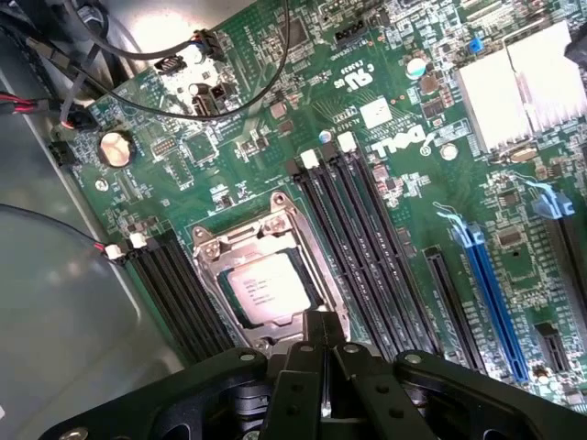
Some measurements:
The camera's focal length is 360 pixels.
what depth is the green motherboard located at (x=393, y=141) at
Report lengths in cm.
18.9 centimetres
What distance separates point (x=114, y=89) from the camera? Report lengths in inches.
8.3 inches
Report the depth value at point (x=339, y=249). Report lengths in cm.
20.7 centimetres
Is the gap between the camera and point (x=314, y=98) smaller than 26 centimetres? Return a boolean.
true
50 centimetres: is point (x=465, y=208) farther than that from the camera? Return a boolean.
false
